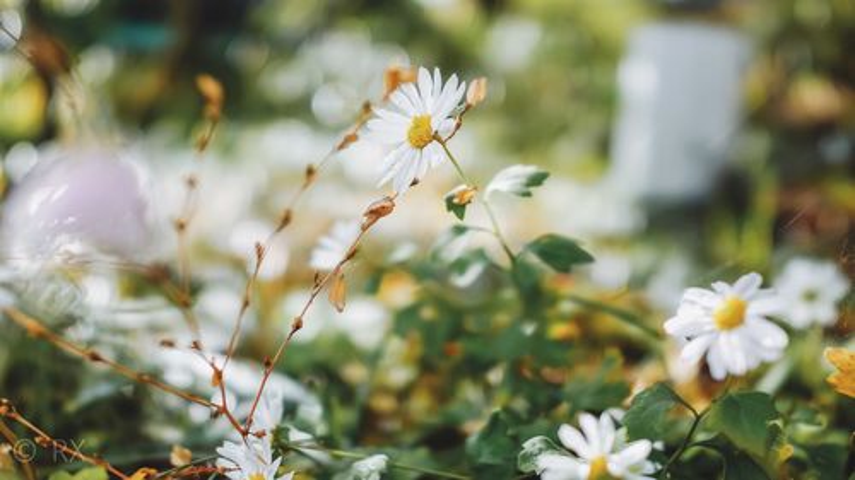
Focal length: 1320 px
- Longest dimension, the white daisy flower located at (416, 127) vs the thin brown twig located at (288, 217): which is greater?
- the thin brown twig
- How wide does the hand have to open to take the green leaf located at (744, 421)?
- about 2.4 centimeters
